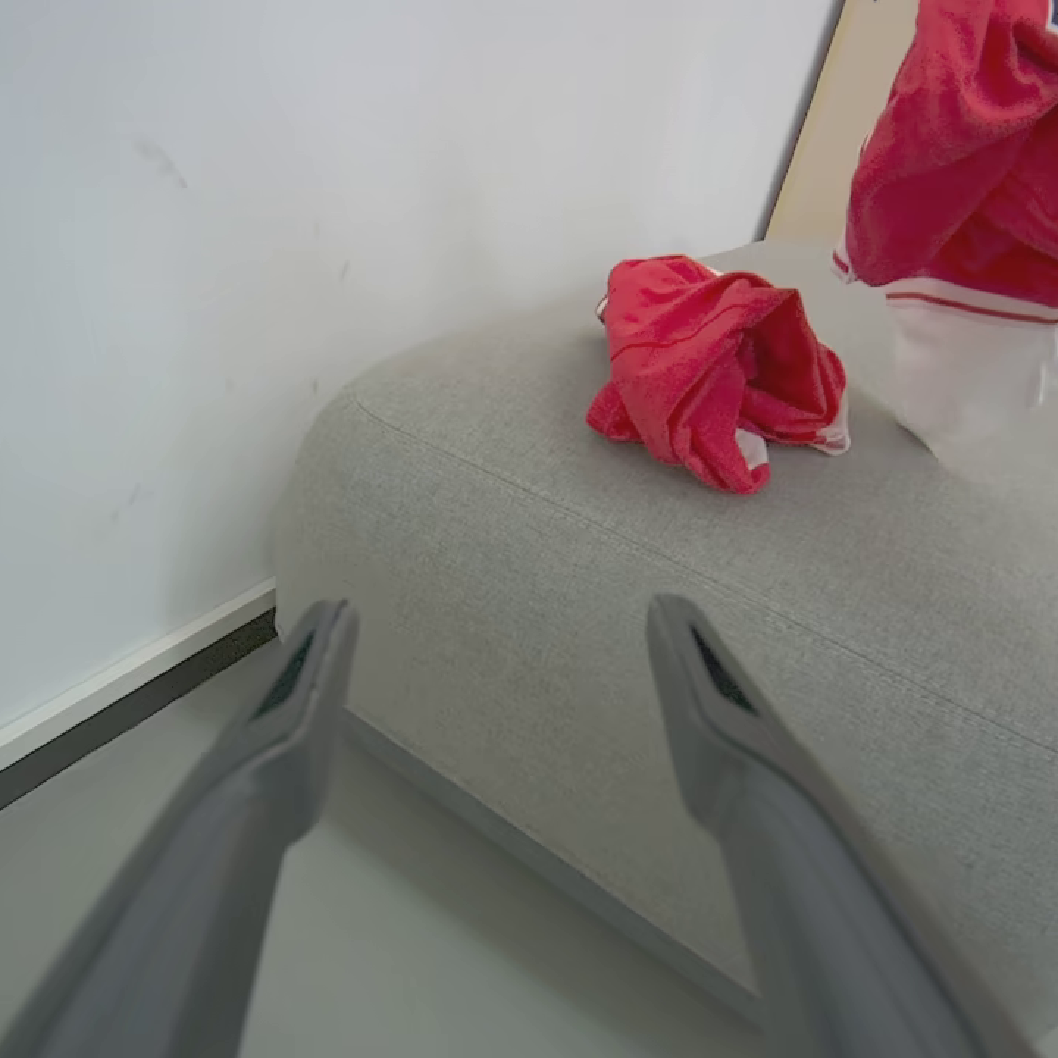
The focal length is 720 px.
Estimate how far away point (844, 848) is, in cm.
6.5
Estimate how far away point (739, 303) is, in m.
0.355
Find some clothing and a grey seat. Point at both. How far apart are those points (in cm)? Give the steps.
Clothing: at (722, 387), depth ≈ 38.1 cm
Grey seat: at (930, 592), depth ≈ 35.6 cm
Gap in the image plane ≈ 14.6 cm
Depth gap = 38.1 - 35.6 = 2.5 cm
Total distance = √(gap in the image plane² + depth gap²) = √(14.6² + 2.5²) = 14.8 cm
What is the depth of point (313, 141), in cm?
51.2
